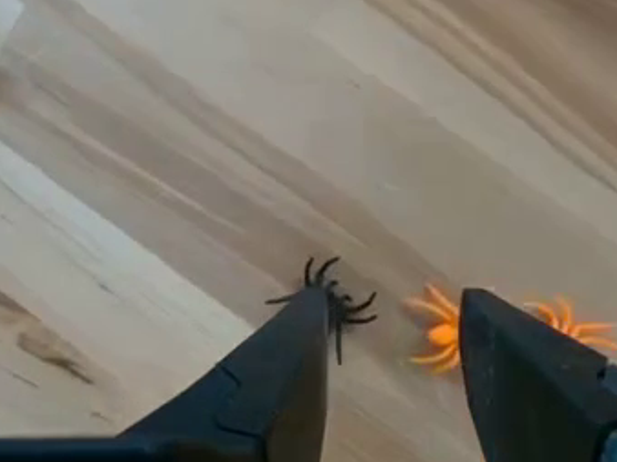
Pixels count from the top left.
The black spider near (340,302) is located 3 inches from the end effector's fingertips.
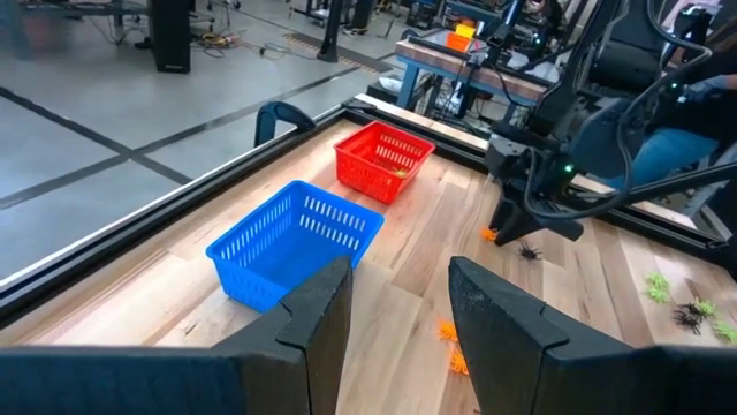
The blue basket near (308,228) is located 13 inches from the end effector's fingertips.
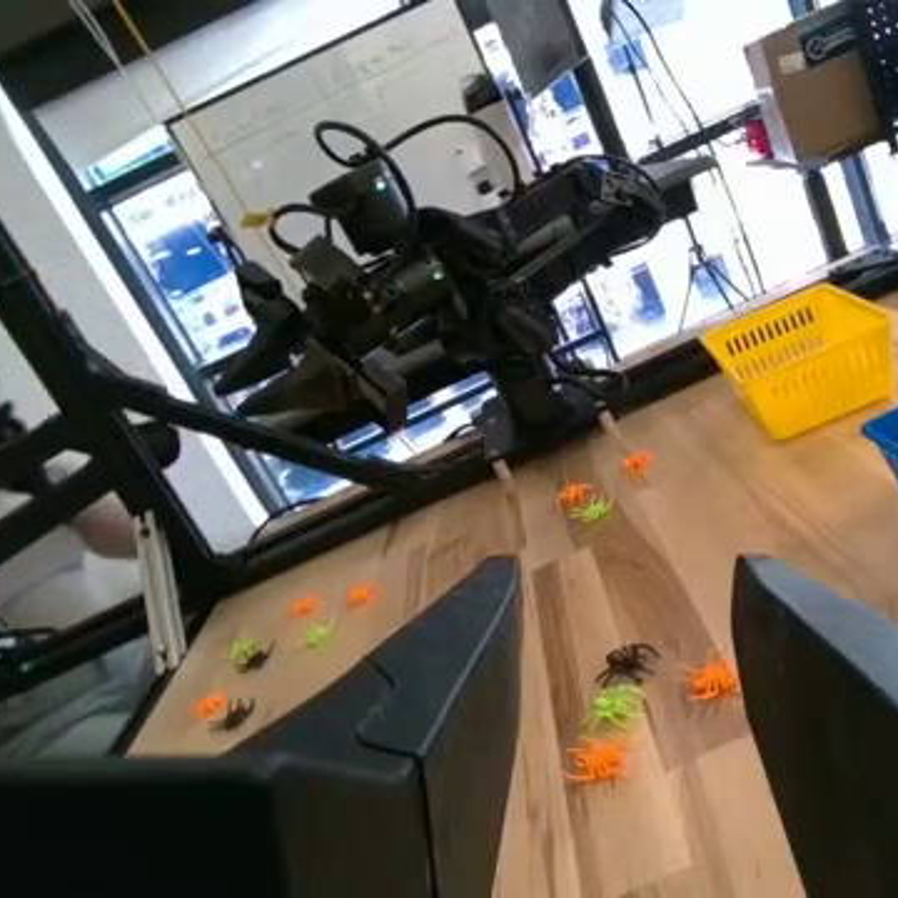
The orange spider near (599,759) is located 11 inches from the end effector's fingertips.
